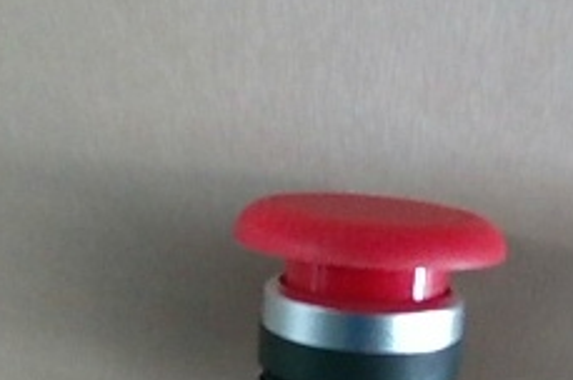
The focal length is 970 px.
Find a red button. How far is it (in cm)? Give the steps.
Location: (369, 253)
Edges: (239, 240), (488, 265)
Size in pixels = sqrt((488 - 239)^2 + (265 - 240)^2) = 250 px
Physical size: about 3.6 cm
Distance = focal length * physical size / size in pixels = 970 * 3.6 / 250 = 14.0 cm
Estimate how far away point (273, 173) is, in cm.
16.8
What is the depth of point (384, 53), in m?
0.166
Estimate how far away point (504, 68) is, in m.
0.166
